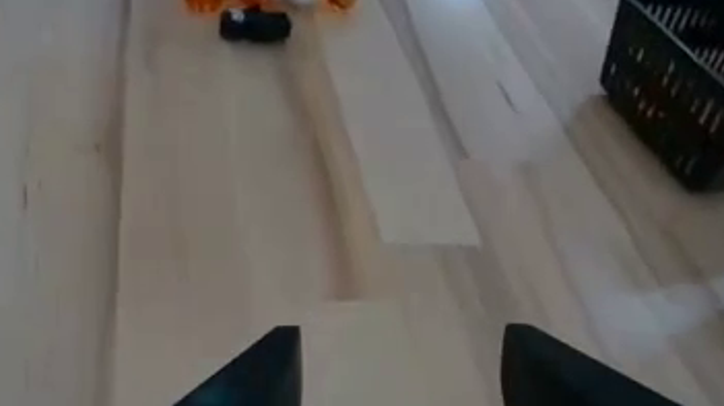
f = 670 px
(1) Which has more distance from the camera: pixel 659,361 or pixel 56,297? Answer in a sentence.
Solution: Pixel 659,361, it's more distant.
(2) Give me the depth of pixel 277,291. Measure in mm. Answer in a sentence.
Solution: Pixel 277,291 sits about 221 millimetres away.
(3) Work out which of pixel 355,75 and pixel 692,295 is closer to the camera. Answer in a sentence.
Solution: It's pixel 692,295.
(4) Pixel 640,122 — depth (mm)? Answer in a sentence.
Solution: The camera is 343 millimetres from pixel 640,122.
(5) What depth would a depth sensor at the camera report for pixel 458,347 (mm)? Answer in a sentence.
Solution: I'd estimate 222 millimetres.
(6) Can you estimate how far pixel 640,122 is from pixel 692,295 (mm)? Tell me briefly.
Solution: Close to 107 millimetres.
(7) What's the 3D distance pixel 277,291 to pixel 458,347 (mm)? Tell me briefly.
Solution: Close to 63 millimetres.
